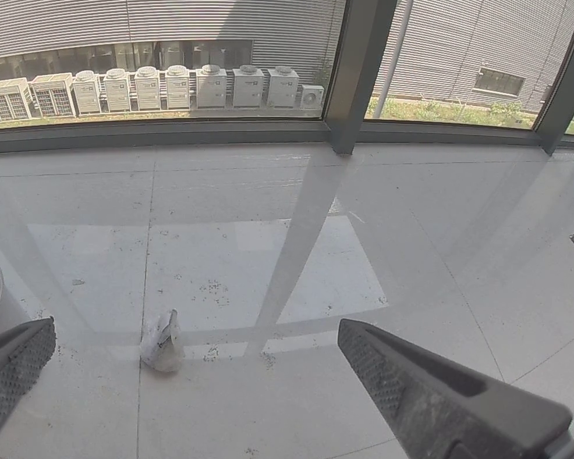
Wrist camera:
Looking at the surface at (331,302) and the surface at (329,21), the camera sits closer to the surface at (331,302).
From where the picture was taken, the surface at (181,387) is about 51.9 cm away.
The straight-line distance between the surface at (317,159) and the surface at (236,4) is 57.5 cm.
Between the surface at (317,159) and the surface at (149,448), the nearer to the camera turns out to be the surface at (149,448).
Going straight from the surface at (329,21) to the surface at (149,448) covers 121.9 cm.
